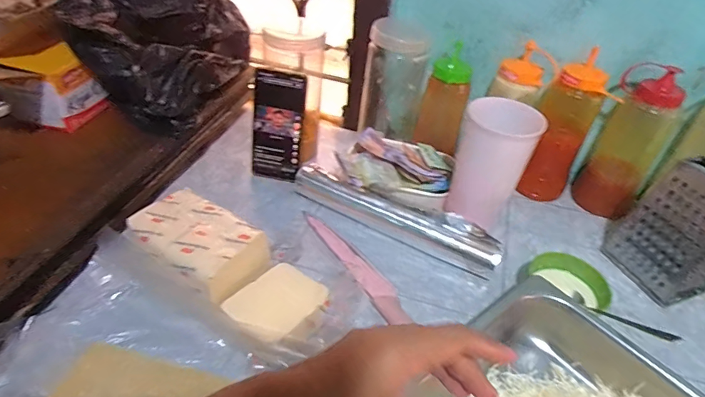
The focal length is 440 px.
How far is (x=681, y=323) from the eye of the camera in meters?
0.543

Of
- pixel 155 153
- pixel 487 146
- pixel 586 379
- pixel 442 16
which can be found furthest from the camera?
pixel 442 16

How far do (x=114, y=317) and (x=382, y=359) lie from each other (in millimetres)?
365

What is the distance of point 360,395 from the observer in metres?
0.229

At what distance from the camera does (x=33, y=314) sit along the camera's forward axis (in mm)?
451

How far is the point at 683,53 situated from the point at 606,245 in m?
0.281

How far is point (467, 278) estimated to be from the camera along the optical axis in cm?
56.6

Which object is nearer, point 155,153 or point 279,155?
point 155,153

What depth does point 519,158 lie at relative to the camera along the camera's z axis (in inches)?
20.65

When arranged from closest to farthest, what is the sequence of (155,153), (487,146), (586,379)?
(586,379) < (487,146) < (155,153)

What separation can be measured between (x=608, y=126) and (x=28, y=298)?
785 millimetres

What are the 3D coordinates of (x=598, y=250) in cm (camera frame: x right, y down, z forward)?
(35.6, 7.5, 63.3)

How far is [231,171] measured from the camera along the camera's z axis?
0.708 metres

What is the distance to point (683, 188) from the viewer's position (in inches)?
20.69

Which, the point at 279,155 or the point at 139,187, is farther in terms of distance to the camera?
the point at 279,155

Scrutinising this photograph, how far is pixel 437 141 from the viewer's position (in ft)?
2.483

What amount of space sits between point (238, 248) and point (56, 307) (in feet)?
0.675

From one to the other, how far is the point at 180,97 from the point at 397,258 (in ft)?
1.235

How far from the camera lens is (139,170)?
1.880 ft

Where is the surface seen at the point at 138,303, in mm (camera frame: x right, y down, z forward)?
(-238, 117, 486)

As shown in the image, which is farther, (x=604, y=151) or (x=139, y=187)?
(x=604, y=151)

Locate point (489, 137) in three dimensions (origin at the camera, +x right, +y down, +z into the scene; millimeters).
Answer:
(164, -73, 524)

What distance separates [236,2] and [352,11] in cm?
24.3
